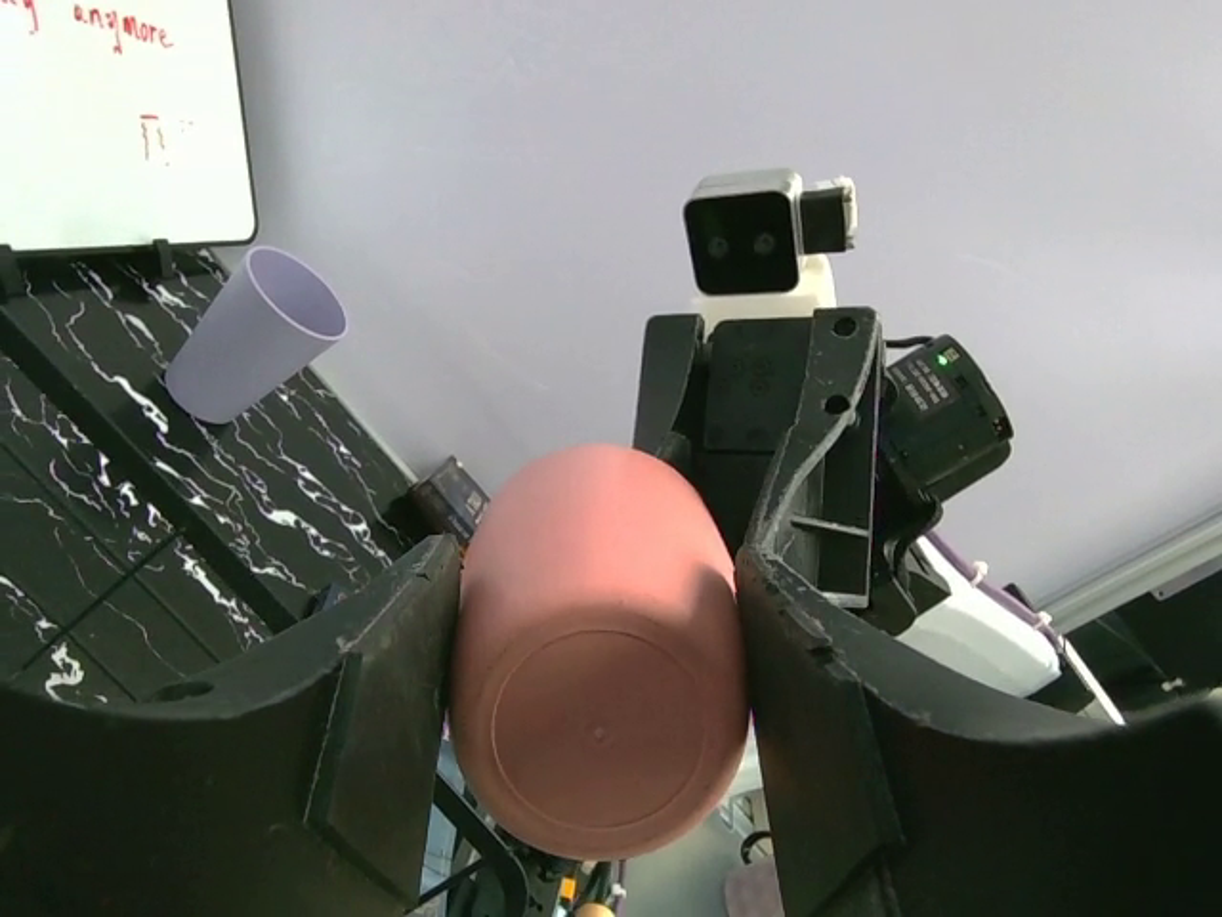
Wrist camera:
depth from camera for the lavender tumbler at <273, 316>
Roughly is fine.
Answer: roughly 52 cm
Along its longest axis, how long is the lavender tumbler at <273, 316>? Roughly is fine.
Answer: roughly 14 cm
